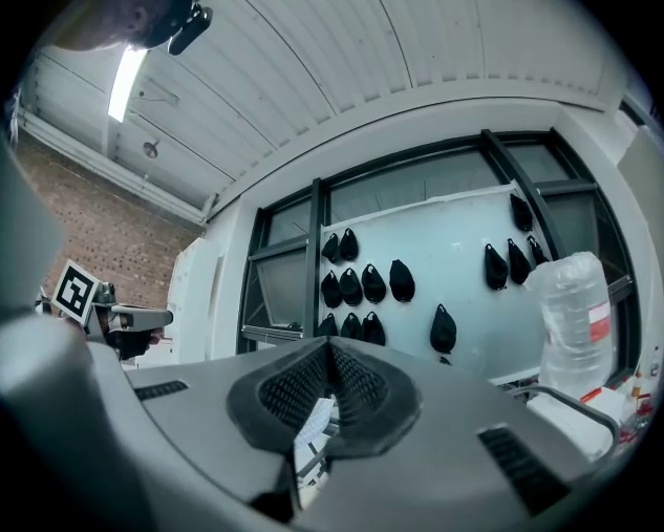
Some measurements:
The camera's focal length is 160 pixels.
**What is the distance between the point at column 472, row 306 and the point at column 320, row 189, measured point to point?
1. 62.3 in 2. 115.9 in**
1

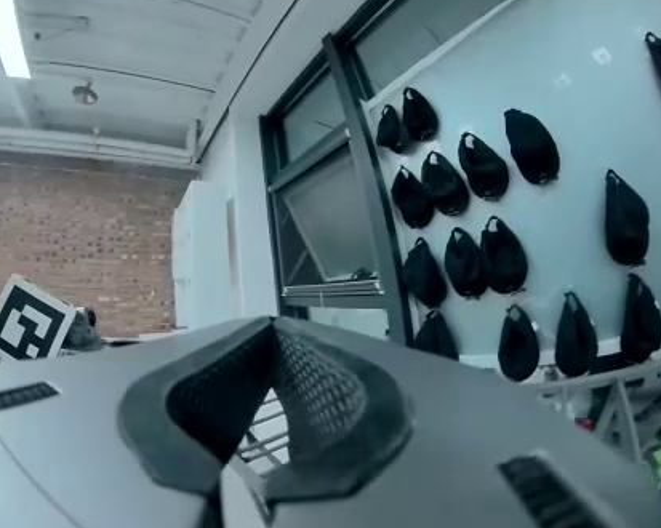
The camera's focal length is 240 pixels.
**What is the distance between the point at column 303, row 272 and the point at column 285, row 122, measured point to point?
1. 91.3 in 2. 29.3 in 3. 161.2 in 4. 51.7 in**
4

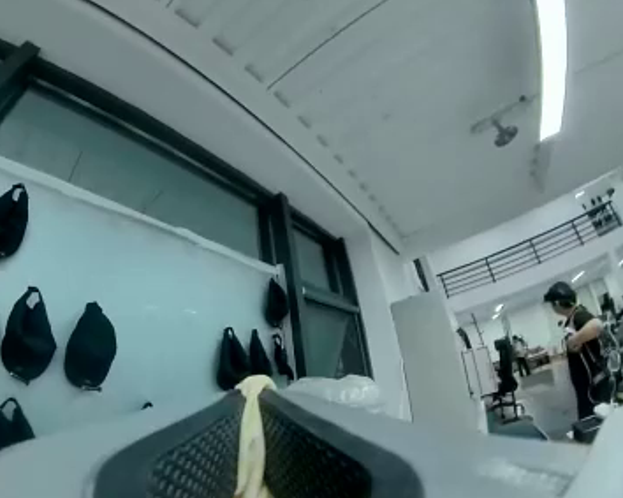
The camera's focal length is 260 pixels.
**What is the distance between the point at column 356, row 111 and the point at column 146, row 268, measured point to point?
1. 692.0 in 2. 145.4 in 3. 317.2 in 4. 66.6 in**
4

